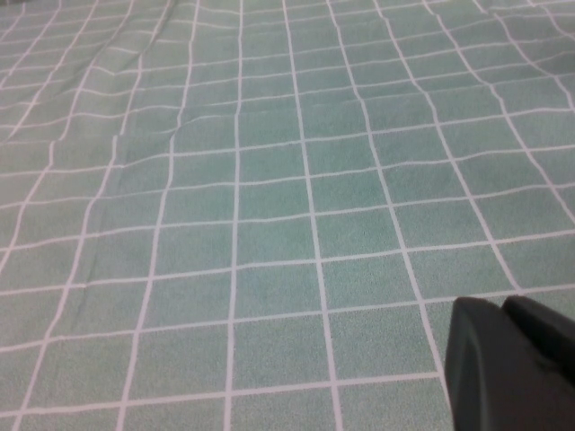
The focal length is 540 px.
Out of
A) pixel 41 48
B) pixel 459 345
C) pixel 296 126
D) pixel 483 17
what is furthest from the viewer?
pixel 41 48

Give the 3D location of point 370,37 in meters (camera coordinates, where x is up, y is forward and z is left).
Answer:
(0.179, 0.523, -0.083)

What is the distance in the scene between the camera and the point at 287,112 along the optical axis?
0.431 metres

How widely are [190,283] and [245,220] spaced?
0.057m

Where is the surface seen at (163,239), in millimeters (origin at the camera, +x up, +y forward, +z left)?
(-10, 335, 74)

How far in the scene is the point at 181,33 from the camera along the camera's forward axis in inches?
22.54

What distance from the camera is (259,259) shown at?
31.3cm

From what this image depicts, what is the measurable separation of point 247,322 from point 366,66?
28.8 cm

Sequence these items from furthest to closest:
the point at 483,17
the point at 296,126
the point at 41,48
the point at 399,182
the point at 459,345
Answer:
the point at 41,48 > the point at 483,17 > the point at 296,126 > the point at 399,182 > the point at 459,345

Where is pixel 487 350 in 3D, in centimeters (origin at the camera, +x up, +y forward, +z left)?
(-2.0, 8.6, -3.2)

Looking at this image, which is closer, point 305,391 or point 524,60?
point 305,391

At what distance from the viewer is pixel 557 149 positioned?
35.4cm

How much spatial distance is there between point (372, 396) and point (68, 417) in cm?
13.9

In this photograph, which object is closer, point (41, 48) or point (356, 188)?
point (356, 188)

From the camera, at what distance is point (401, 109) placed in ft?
1.357

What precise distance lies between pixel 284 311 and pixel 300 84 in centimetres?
24.8

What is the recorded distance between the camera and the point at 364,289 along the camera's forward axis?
286 mm

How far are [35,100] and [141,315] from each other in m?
0.309

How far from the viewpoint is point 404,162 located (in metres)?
0.364

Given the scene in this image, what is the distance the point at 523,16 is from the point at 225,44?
0.284 meters

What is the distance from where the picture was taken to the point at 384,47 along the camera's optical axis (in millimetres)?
502

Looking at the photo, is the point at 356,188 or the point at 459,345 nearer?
the point at 459,345

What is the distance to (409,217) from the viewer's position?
32.4cm
